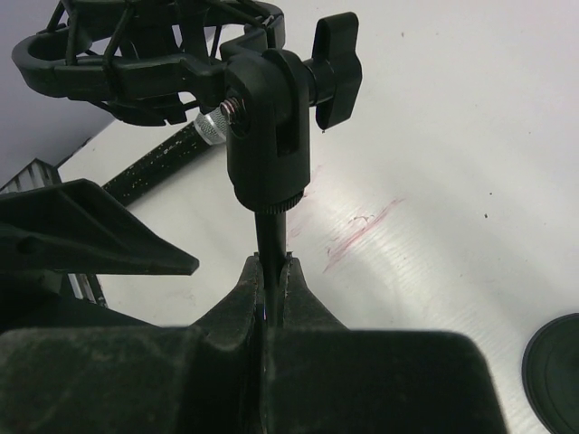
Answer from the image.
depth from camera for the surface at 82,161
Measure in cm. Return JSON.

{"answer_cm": 55.2}

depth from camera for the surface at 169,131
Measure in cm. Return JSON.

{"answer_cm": 50.9}

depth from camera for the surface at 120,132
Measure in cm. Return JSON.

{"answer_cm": 54.2}

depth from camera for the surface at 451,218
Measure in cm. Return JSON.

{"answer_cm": 34.9}

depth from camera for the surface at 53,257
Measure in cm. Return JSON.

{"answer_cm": 15.0}

